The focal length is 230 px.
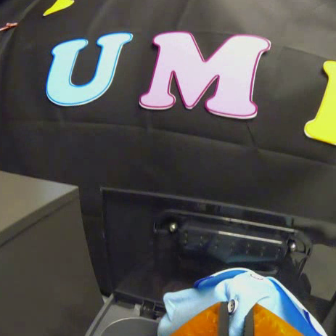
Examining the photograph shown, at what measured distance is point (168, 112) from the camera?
0.68m

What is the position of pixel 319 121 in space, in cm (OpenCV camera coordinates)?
(41.3, -17.1, 55.3)

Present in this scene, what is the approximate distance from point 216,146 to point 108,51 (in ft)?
1.71

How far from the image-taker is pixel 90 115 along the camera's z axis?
2.414 feet

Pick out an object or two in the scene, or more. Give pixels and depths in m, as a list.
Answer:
- black cloth wall (220, 156): 0.663 m

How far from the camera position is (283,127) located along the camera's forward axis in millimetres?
590

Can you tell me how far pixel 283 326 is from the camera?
8.1cm

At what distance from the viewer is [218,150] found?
66.0 cm

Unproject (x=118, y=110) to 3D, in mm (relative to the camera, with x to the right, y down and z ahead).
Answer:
(-166, -208, 712)

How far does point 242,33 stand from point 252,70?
15.0 cm

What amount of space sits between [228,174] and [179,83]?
0.35 meters

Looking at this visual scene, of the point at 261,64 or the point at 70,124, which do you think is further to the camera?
the point at 70,124

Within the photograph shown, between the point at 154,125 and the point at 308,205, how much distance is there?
54.5cm

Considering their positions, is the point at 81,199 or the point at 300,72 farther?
the point at 81,199

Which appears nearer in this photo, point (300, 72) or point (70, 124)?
point (300, 72)

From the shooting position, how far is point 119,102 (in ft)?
2.31

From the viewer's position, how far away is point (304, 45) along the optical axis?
508 mm

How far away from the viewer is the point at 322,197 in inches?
23.19
